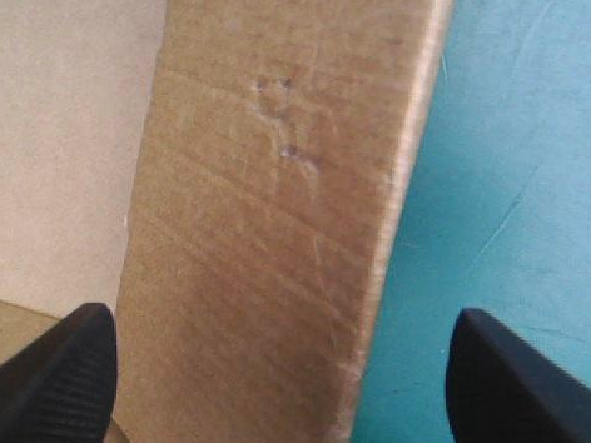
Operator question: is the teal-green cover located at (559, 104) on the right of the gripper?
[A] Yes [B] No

A

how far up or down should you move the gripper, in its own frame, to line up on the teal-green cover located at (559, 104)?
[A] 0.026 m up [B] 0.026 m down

A

